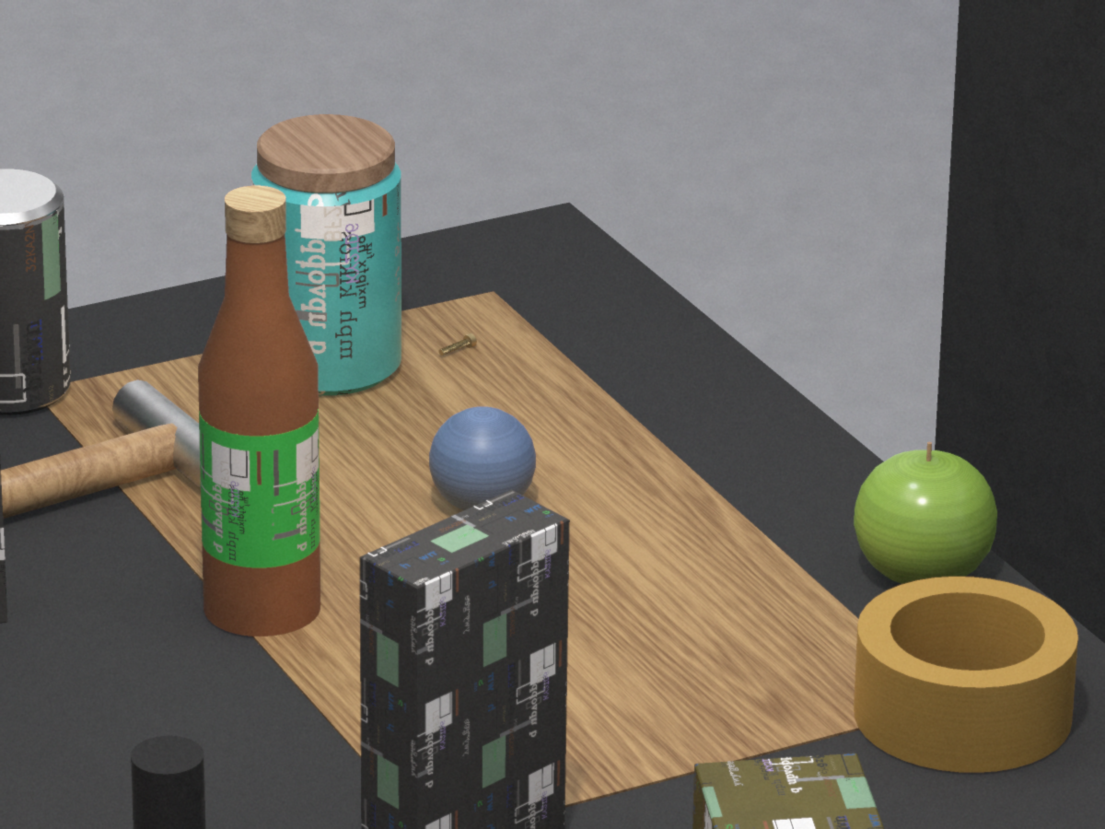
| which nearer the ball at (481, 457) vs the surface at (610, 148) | The ball at (481, 457) |
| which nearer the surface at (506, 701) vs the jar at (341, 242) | The surface at (506, 701) |
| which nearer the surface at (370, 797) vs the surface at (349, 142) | The surface at (370, 797) |
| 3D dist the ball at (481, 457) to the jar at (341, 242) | 0.17 metres |
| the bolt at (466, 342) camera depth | 2.79 metres |
